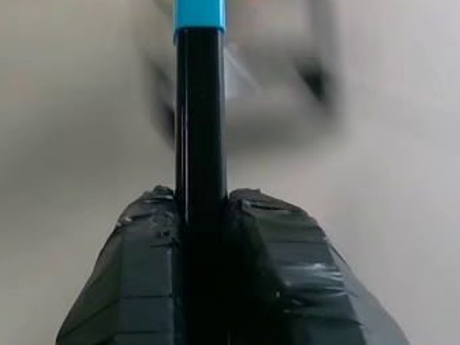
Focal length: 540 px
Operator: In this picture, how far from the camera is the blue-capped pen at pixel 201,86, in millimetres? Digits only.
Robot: 99
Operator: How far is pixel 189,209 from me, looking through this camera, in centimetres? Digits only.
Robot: 9.0
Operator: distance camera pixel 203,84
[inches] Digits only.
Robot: 3.9
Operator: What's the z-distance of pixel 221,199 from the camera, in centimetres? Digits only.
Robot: 9.1
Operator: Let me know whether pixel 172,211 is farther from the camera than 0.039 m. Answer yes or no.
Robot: Yes
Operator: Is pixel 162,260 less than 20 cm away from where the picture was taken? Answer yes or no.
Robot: Yes
